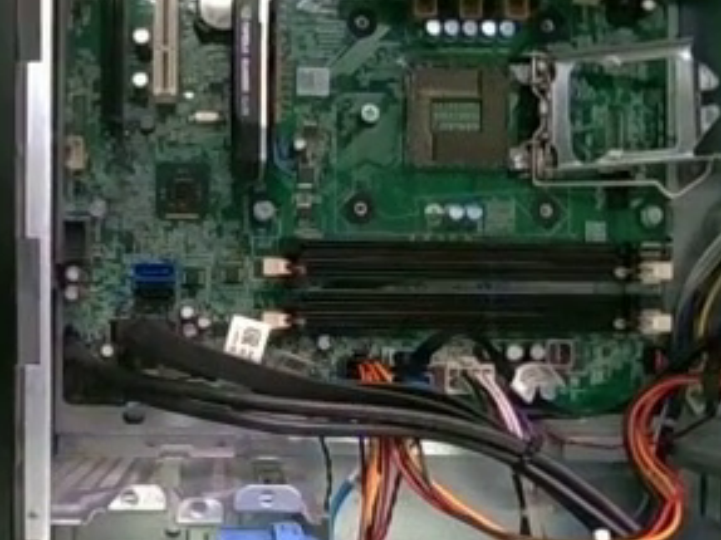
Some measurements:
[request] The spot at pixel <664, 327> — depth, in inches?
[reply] around 15.8 in
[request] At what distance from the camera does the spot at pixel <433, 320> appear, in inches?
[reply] around 15.8 in
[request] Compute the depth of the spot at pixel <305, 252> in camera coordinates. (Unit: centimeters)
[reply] around 39.5 cm
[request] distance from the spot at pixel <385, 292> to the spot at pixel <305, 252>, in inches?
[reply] around 1.4 in
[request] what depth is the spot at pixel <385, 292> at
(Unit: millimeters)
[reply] around 399 mm
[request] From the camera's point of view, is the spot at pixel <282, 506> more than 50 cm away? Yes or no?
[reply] no
